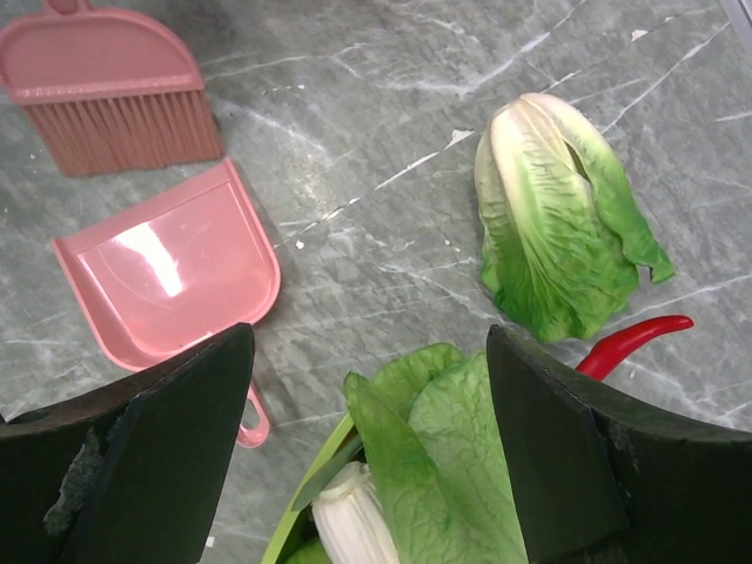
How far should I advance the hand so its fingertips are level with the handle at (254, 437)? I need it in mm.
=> 41 millimeters.
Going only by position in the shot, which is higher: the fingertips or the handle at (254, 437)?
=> The fingertips.
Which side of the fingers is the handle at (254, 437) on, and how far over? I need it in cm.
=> 8.7 centimeters left.
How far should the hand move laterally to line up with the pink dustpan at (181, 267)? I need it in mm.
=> 154 millimeters left.
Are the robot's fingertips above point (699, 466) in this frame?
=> Yes.
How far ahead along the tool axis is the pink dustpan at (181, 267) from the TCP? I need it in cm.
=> 15.4 centimeters.
